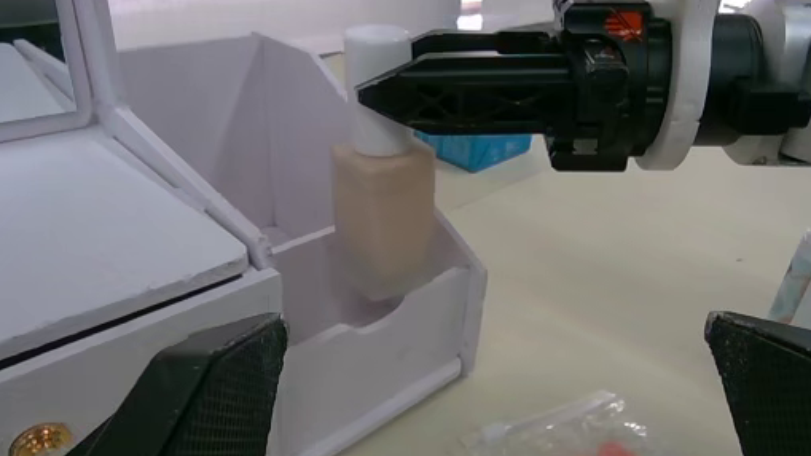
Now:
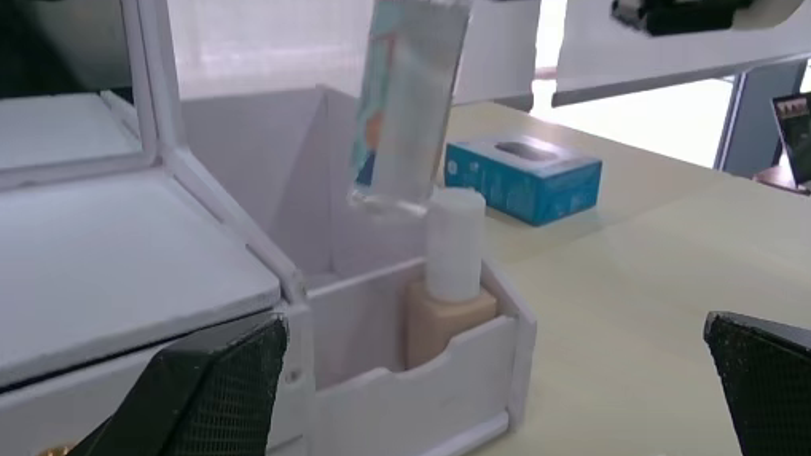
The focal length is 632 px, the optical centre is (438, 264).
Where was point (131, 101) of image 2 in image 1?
[60, 56]
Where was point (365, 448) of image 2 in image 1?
[330, 402]
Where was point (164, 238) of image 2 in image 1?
[117, 205]
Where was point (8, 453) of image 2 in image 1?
out of view
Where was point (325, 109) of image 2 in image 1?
[262, 58]
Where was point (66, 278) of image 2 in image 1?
[19, 253]
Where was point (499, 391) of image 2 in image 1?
[453, 338]
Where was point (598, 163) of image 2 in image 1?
hidden
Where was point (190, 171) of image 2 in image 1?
[134, 132]
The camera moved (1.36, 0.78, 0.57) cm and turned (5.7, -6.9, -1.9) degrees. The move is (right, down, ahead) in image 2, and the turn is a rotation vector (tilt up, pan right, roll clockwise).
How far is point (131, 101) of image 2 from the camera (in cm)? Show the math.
In image 1: (60, 56)
Lens distortion: small
Without the rotation = (60, 56) rotated by (-5.7, 6.9, 1.9) degrees = (171, 124)
Parallax in x = 171 - 131 = 40 px
Pixels from centre = 171 - 438 = -267 px
Depth = (focal length * move right - pixels from centre * move ahead) / parallax = (632 * 1.36 - (-267) * 0.57) / 40 = (859.52 - (-152.19)) / 40 = 1011.71 / 40 = 25.3 cm
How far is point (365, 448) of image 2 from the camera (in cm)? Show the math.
In image 1: (330, 402)
Lens distortion: small
Without the rotation = (330, 402) rotated by (-5.7, 6.9, 1.9) degrees = (400, 465)
Parallax in x = 400 - 365 = 35 px
Pixels from centre = 400 - 438 = -38 px
Depth = (focal length * move right - pixels from centre * move ahead) / parallax = (632 * 1.36 - (-38) * 0.57) / 35 = (859.52 - (-21.66)) / 35 = 881.18 / 35 = 25.2 cm
